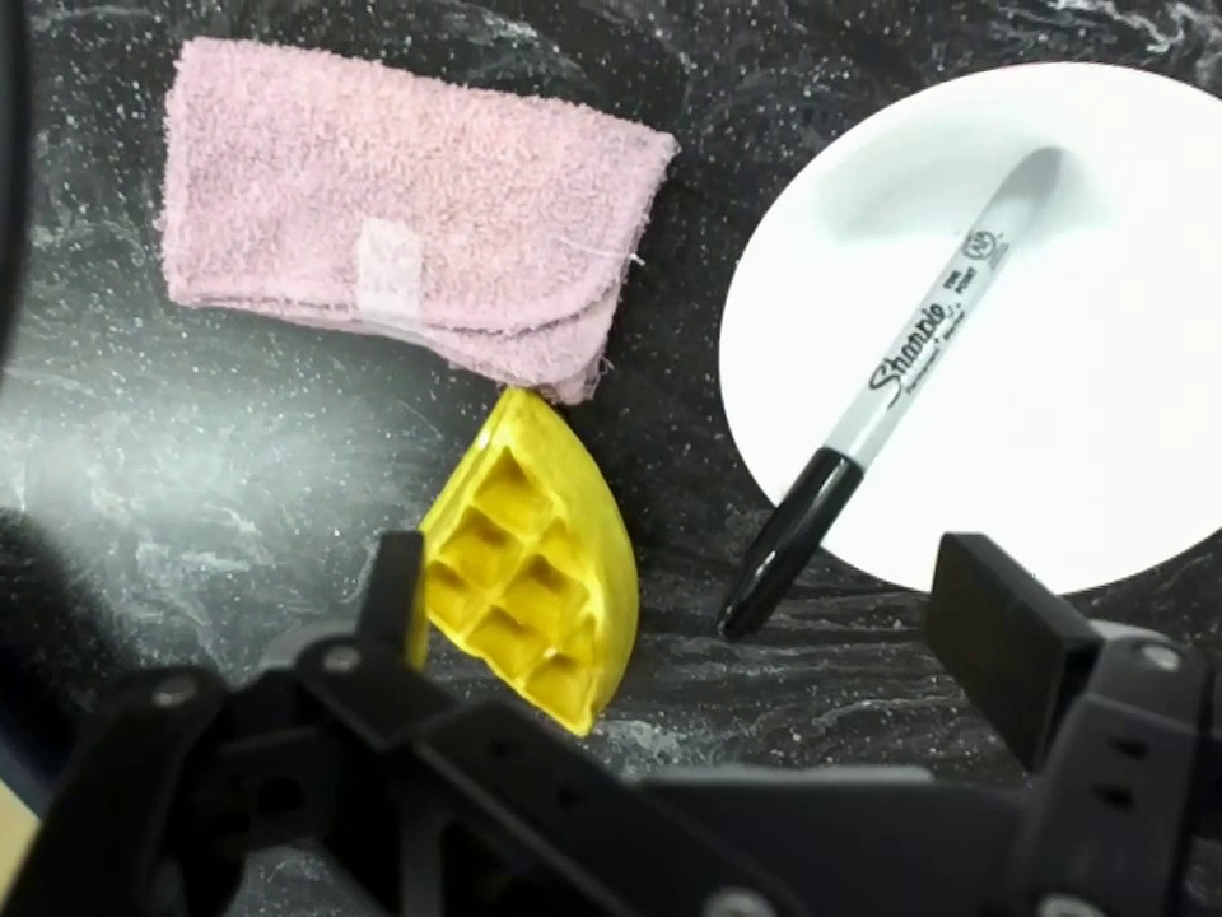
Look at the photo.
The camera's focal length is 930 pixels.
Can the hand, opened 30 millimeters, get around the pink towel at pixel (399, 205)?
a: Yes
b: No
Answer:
b: No
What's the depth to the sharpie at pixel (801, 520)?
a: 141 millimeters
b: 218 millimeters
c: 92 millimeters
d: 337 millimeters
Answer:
b: 218 millimeters
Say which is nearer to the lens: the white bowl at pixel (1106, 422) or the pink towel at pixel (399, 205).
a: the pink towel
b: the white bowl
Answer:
b: the white bowl
